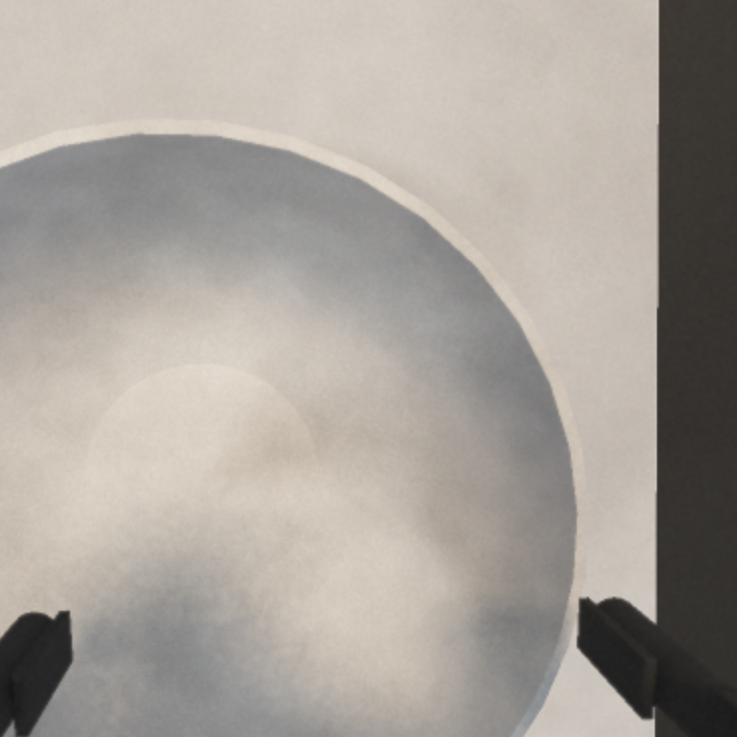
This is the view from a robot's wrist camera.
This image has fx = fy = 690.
From this vantage point, how far off is point <165, 637>?
(A) 37 centimetres (B) 13 centimetres (C) 8 centimetres (D) 22 centimetres
(D) 22 centimetres
How far is point <165, 637> to the bowl at pixel <167, 479>?
(A) 3 centimetres (B) 2 centimetres (C) 5 centimetres
(C) 5 centimetres
Find the distance between the bowl at pixel <167, 479> and the camera.
(A) 6 centimetres (B) 3 centimetres (C) 23 centimetres (D) 12 centimetres
(C) 23 centimetres
